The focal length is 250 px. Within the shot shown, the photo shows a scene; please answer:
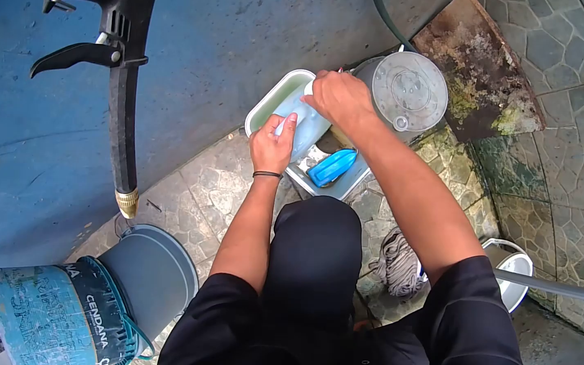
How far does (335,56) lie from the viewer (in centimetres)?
53.9

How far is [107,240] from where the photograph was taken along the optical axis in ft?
2.60

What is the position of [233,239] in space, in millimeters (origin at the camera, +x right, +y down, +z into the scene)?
(-89, 86, 372)

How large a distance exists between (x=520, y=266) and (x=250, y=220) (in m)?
0.93

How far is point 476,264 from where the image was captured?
7.98 inches

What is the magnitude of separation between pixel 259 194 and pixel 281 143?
3.66 inches

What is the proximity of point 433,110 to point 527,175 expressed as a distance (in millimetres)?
368

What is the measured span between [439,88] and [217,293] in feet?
2.02

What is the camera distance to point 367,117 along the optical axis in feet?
1.04

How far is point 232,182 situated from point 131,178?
0.60 meters

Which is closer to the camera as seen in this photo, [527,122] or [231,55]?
[231,55]

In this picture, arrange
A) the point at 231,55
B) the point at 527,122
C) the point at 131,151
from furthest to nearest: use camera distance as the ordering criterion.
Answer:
the point at 527,122
the point at 231,55
the point at 131,151

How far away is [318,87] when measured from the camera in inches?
14.02

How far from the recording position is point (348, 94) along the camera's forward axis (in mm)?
334

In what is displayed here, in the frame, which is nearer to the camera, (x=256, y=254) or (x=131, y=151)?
(x=131, y=151)

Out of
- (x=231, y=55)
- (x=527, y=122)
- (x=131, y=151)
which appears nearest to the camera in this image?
(x=131, y=151)

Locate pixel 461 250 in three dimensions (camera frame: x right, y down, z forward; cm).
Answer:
(17.9, 7.4, 21.8)

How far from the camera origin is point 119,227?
0.79m

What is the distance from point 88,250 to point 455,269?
1.25 m

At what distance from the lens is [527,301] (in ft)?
1.97

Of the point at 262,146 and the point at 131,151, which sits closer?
the point at 131,151

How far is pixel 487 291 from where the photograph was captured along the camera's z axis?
0.18 m

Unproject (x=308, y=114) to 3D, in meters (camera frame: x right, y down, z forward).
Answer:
(0.029, -0.125, 0.451)
